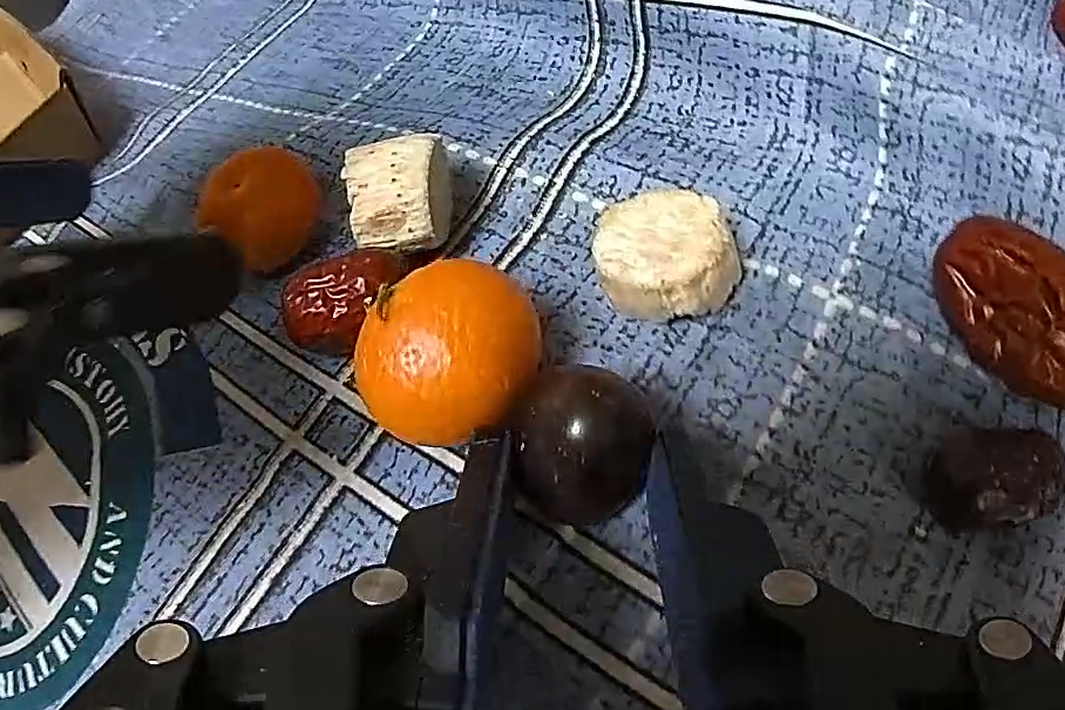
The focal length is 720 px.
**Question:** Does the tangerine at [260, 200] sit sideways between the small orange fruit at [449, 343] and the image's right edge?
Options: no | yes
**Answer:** no

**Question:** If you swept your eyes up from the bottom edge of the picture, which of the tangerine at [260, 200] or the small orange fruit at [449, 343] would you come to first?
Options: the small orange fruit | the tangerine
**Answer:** the small orange fruit

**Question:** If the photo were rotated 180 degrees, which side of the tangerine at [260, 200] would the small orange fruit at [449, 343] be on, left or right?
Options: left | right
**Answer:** left

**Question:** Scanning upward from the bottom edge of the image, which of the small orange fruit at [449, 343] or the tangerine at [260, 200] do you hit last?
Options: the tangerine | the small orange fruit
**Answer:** the tangerine

